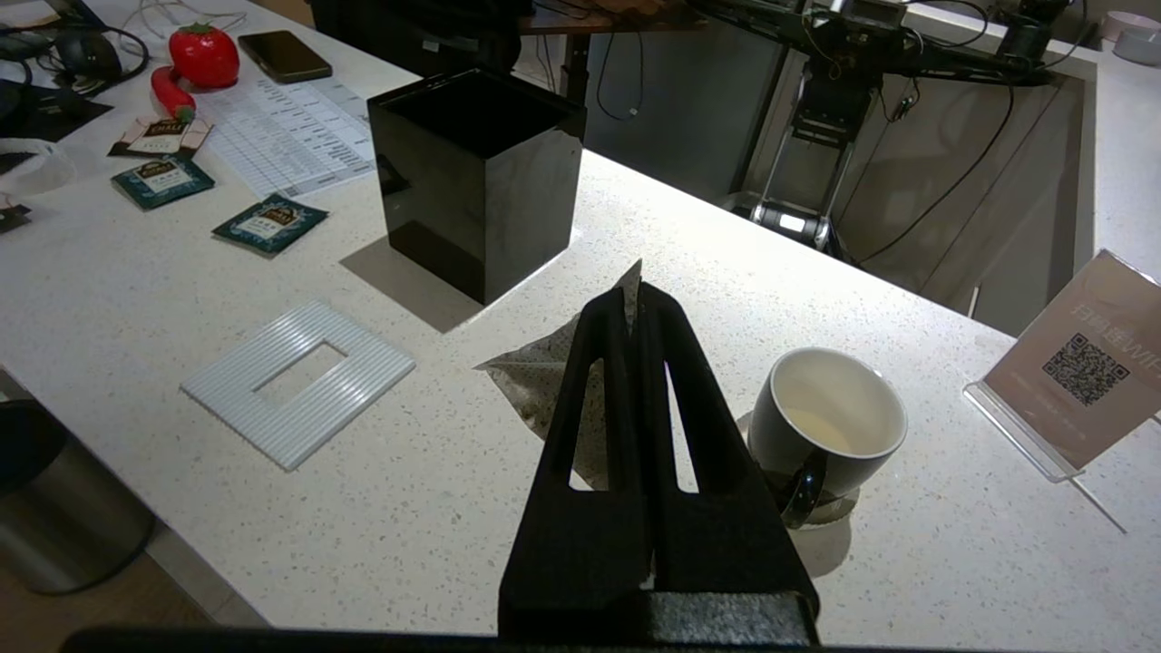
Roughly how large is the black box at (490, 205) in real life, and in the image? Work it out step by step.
Actual size ~ 21.1 cm
Edge pixels: (470, 69), (504, 292)
Size in the image = sqrt((504 - 470)**2 + (292 - 69)**2) = 226 px
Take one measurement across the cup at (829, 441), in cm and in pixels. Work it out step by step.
Actual size ~ 9.3 cm
Edge pixels: (777, 361), (858, 485)
Size in the image = sqrt((858 - 777)**2 + (485 - 361)**2) = 148 px
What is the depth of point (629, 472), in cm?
8.3
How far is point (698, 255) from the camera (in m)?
0.632
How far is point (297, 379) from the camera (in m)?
0.467
